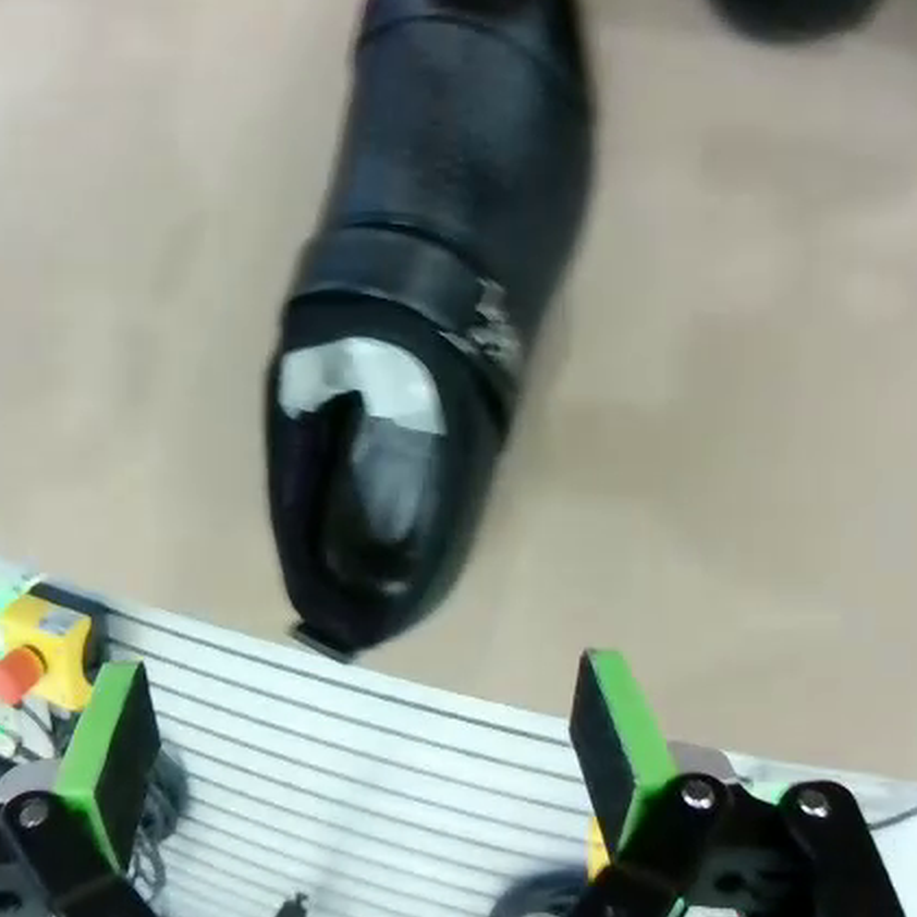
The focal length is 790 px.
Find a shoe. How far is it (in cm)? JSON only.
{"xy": [421, 282], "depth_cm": 21.2}
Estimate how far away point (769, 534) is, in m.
0.28
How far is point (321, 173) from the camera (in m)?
0.30
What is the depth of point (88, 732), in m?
0.11
